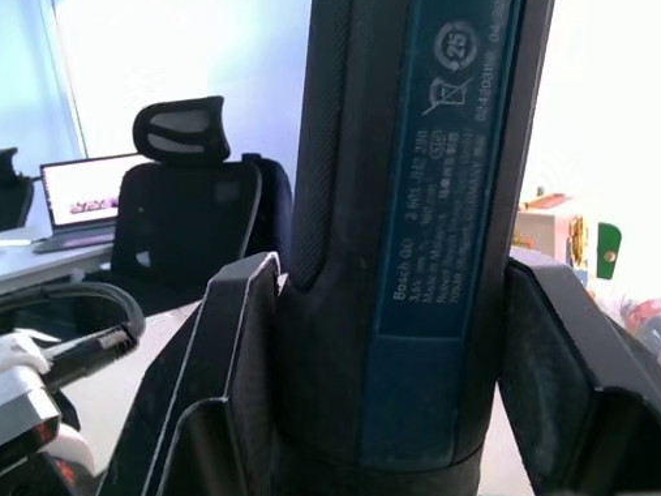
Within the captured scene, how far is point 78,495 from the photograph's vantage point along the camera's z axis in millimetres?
156

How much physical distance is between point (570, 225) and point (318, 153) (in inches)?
21.98

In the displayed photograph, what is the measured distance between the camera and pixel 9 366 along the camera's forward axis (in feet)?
0.407

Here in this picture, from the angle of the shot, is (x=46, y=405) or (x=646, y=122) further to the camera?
(x=646, y=122)

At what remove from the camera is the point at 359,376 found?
77 millimetres

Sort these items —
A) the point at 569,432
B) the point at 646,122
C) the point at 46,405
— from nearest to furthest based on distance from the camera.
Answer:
the point at 569,432 → the point at 46,405 → the point at 646,122

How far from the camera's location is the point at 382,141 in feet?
0.225

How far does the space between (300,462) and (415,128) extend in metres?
0.057

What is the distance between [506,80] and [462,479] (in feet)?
0.212

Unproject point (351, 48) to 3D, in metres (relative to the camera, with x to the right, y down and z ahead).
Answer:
(0.003, -0.027, 0.068)

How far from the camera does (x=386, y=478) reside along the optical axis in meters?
0.081

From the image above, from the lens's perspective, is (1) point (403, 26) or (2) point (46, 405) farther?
(2) point (46, 405)

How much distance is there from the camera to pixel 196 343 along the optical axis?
68 mm

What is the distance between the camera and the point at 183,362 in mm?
65

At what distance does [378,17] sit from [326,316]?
42 mm

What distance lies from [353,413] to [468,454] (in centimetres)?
2.3

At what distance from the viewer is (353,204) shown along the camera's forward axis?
0.071 meters

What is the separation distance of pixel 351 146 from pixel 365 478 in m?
0.052

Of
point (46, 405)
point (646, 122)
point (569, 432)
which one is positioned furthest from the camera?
point (646, 122)

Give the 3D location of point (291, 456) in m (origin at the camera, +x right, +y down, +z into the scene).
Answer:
(-0.007, 0.036, 0.087)

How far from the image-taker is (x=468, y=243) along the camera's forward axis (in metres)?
0.071

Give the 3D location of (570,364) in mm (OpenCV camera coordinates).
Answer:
(30, 14, 62)

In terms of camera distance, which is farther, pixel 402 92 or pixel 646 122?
pixel 646 122
